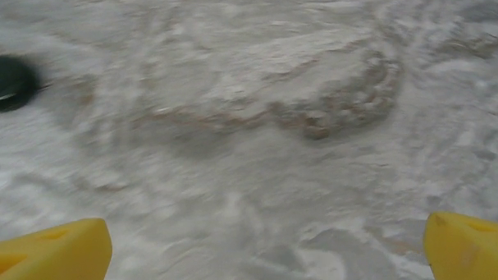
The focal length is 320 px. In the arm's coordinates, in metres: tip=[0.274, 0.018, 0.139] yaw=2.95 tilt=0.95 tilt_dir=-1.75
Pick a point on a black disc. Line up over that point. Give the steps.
Black disc: pixel (15, 84)
Spot straight below the gripper: (271, 261)
Gap right in the image ≈ -0.191 m
Gap up in the image ≈ 0.123 m
Image right, in the arm's axes = (cos(yaw), sin(yaw)) = (cos(2.95), sin(2.95)) = (-0.982, 0.190)
Image up, in the arm's axes = (-sin(yaw), cos(yaw)) = (-0.190, -0.982)
Move = gap right × image right + gap up × image up = -0.191 × (-0.982, 0.190) + 0.123 × (-0.190, -0.982) = (0.164, -0.157) m
New position = tip + move = (0.274, 0.018) + (0.164, -0.157) = (0.438, -0.139) m
Distance to move = √(0.164² + (-0.157)²) = 0.227 m
Lined up to begin with (within 0.02 m)? 0.227 ≥ 0.02, so no
